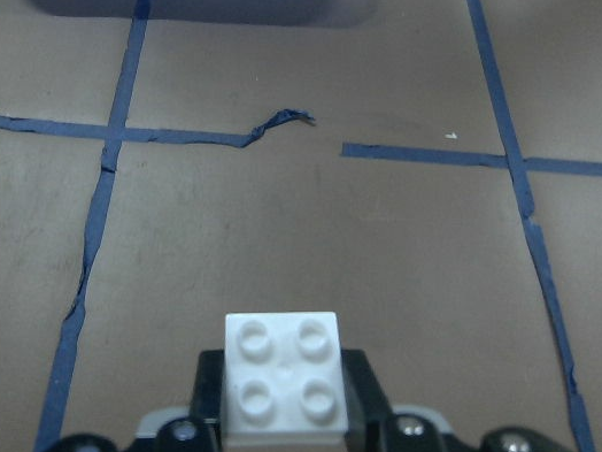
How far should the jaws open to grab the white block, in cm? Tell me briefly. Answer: From the image, the width of the white block is estimated at 3.1 cm.
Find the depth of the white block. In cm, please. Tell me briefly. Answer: The white block appears at a camera distance of 14.3 cm.
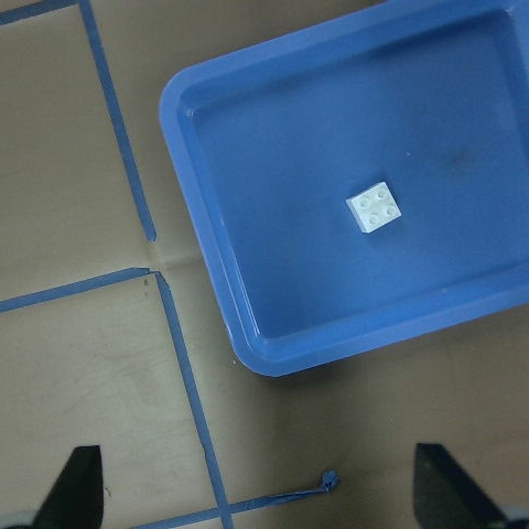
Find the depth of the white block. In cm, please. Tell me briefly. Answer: The white block appears at a camera distance of 43.0 cm.
